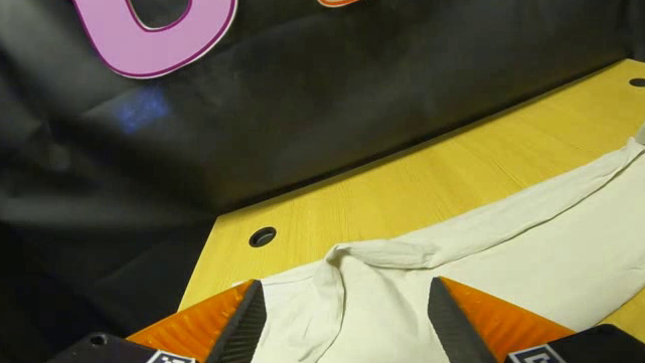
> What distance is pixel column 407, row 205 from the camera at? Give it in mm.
456 millimeters
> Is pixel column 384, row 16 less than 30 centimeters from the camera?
no
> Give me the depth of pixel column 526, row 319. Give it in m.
0.092 meters
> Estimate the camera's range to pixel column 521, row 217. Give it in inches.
12.3 inches
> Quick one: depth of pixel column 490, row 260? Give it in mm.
286 millimeters
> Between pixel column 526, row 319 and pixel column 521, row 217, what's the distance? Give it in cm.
26.6 centimeters
